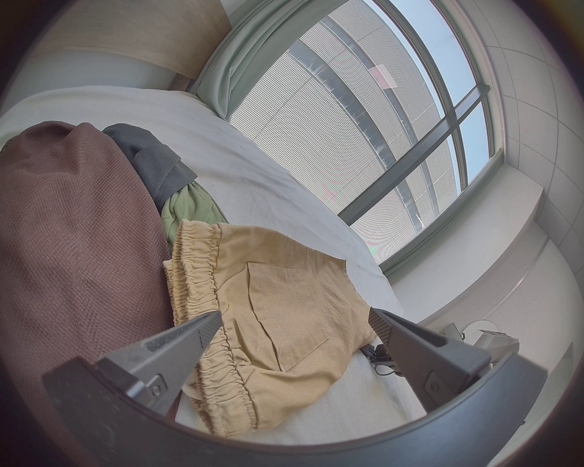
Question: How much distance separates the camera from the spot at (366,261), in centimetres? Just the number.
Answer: 97.8

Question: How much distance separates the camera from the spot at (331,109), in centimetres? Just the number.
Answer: 91.5

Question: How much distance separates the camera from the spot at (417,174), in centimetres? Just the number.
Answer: 123.5

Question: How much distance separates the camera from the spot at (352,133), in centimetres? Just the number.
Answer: 104.5

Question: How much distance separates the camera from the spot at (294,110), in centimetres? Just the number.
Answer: 88.7

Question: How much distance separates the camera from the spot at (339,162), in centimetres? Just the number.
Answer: 118.9

